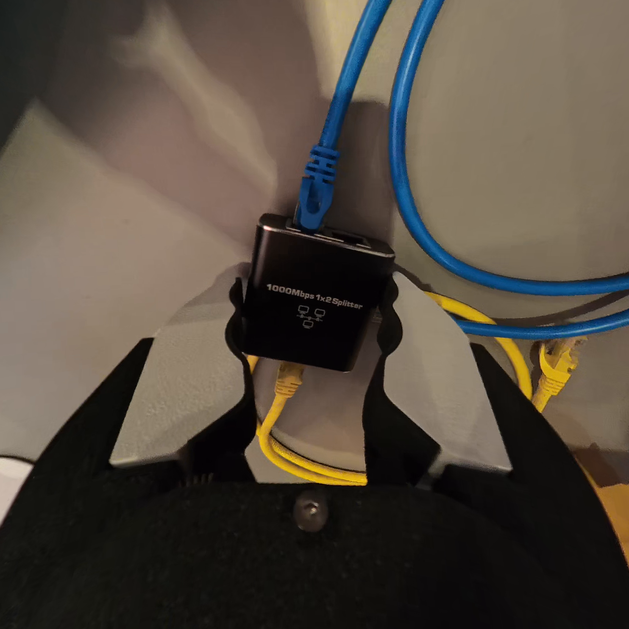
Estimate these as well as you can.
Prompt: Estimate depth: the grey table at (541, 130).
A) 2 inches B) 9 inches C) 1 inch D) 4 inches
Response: D

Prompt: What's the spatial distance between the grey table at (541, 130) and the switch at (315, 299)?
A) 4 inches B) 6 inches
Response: A

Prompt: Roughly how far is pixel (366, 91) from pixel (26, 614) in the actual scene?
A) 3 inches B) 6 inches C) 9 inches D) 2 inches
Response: B

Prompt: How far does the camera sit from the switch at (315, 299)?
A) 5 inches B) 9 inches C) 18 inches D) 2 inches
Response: A

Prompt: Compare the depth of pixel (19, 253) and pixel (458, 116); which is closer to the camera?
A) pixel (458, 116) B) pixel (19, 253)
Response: A

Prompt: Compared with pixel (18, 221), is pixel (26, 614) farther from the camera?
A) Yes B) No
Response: B

